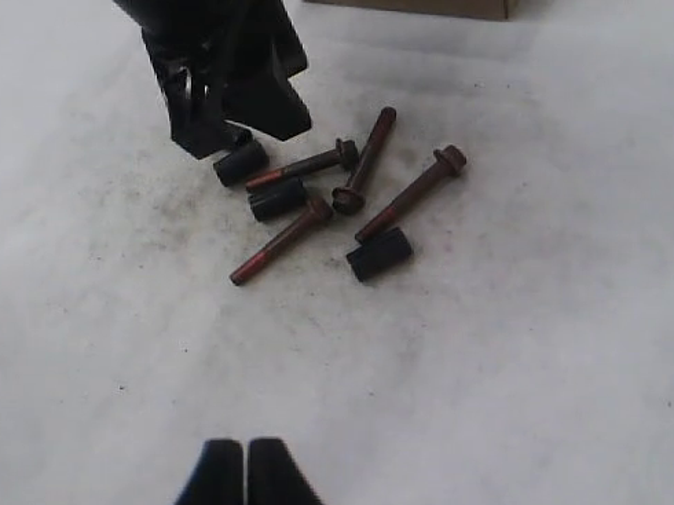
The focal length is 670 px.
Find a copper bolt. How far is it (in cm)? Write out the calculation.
Position in the image: (318, 212)
Edge pixels: (241, 285), (325, 202)
Size in pixels = sqrt((325 - 241)^2 + (285 - 202)^2) = 118 px
True size ≈ 7.2 cm
Depth = focal length * true size / size in pixels = 670 * 7.2 / 118 = 40.9 cm
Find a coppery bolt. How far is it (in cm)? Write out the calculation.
Position in the image: (450, 164)
Edge pixels: (362, 228), (460, 153)
Size in pixels = sqrt((460 - 362)^2 + (228 - 153)^2) = 123 px
True size ≈ 6.8 cm
Depth = focal length * true size / size in pixels = 670 * 6.8 / 123 = 37.0 cm
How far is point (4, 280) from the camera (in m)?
0.50
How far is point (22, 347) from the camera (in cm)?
46.9
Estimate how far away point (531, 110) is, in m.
0.39
